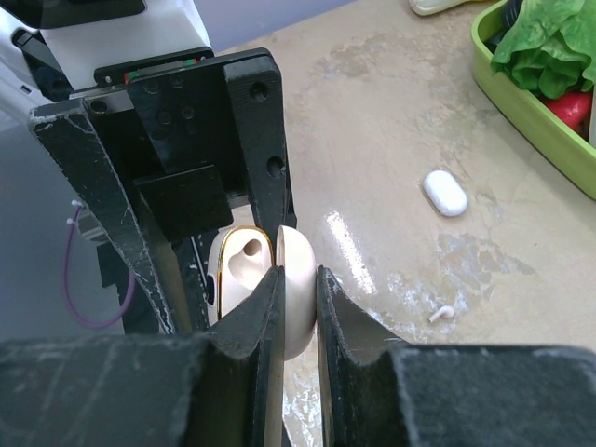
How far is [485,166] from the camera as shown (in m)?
0.50

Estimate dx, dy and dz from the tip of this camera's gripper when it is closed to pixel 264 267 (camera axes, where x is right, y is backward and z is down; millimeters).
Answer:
(-16, -7, -1)

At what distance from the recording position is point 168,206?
0.630 feet

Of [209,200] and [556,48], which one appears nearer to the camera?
[209,200]

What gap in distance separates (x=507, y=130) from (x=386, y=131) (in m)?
0.17

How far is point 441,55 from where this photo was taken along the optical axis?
1.967ft

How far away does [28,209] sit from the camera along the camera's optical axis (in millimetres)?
556

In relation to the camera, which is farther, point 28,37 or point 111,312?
point 111,312

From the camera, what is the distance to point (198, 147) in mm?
173

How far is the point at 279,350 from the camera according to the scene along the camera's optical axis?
9.4 cm

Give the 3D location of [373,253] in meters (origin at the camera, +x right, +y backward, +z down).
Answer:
(0.087, -0.466, 0.031)

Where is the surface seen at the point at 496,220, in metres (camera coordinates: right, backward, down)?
(0.245, -0.466, -0.011)

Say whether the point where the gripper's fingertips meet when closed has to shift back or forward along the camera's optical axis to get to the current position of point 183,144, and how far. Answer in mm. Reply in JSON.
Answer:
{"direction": "forward", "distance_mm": 19}

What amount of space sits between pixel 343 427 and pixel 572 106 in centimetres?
51.6

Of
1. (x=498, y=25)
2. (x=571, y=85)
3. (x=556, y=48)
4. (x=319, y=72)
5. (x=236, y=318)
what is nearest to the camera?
(x=236, y=318)

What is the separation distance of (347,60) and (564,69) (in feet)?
1.07

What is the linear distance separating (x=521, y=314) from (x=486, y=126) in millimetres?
273

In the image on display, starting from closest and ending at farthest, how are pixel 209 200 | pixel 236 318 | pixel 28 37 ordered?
pixel 236 318
pixel 209 200
pixel 28 37

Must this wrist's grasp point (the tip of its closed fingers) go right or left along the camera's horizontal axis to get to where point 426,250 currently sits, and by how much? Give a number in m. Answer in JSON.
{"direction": "right", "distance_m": 0.153}

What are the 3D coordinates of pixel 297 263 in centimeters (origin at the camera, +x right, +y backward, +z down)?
(-0.3, -13.9, 1.3)

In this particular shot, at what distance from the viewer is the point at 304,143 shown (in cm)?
55.5

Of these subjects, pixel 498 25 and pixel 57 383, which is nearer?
pixel 57 383

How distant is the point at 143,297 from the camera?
1.534 feet

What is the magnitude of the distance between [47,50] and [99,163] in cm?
15.3

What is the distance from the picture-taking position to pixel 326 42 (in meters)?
0.65

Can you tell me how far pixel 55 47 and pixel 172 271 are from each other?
0.10 m

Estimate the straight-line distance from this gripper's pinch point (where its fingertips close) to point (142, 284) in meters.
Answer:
0.07
